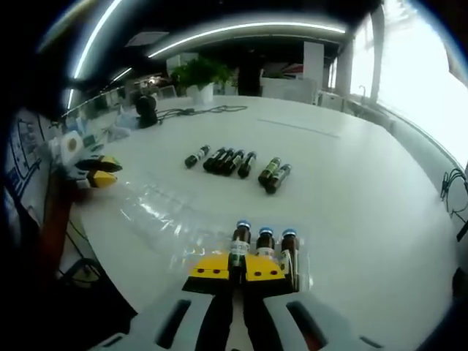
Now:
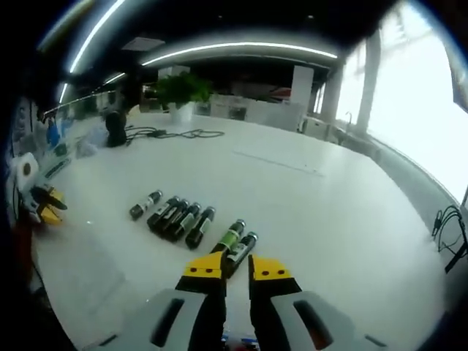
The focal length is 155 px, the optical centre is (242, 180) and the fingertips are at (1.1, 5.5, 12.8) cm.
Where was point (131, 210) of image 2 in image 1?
[187, 160]
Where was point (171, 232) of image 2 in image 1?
[226, 168]
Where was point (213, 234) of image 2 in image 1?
[258, 167]
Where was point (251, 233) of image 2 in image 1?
[286, 164]
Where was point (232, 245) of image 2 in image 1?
[274, 170]
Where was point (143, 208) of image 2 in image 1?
[197, 157]
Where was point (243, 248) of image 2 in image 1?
[282, 172]
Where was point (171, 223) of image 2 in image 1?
[224, 162]
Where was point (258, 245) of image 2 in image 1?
[292, 174]
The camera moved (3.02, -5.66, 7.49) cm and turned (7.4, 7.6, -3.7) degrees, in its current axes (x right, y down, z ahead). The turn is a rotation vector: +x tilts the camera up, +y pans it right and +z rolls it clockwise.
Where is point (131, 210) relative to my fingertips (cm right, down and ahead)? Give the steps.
Match in image 1: (187, 160)
Lens distortion: too large to triangulate
Estimated depth ≈ 18.9 cm
Right of the camera ≈ -16.8 cm
Down from the camera ≈ 4.6 cm
From the fingertips = (right, down, depth) - fingertips = (-16.8, 4.6, 18.9) - (1.1, 5.5, 12.8) = (-17.9, -0.9, 6.1) cm
Would closing now pinch that exact spot? no
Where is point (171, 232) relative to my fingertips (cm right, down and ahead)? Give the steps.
Match in image 1: (226, 168)
Lens distortion: too large to triangulate
Estimated depth ≈ 17.4 cm
Right of the camera ≈ -9.0 cm
Down from the camera ≈ 6.6 cm
From the fingertips = (right, down, depth) - fingertips = (-9.0, 6.6, 17.4) - (1.1, 5.5, 12.8) = (-10.1, 1.1, 4.6) cm
Would closing now pinch that exact spot? no
